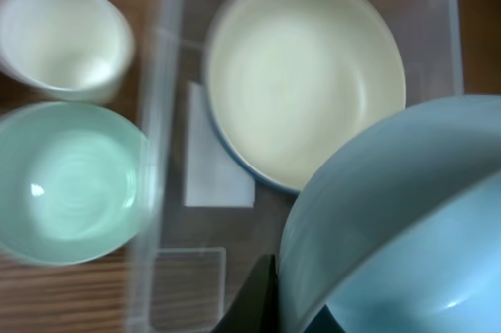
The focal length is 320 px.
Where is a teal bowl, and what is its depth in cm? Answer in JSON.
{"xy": [54, 178], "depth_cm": 26.8}
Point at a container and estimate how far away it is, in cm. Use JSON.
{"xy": [203, 242], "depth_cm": 31.3}
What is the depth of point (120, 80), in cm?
30.3
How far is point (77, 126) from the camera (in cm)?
27.2
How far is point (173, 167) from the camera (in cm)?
31.1
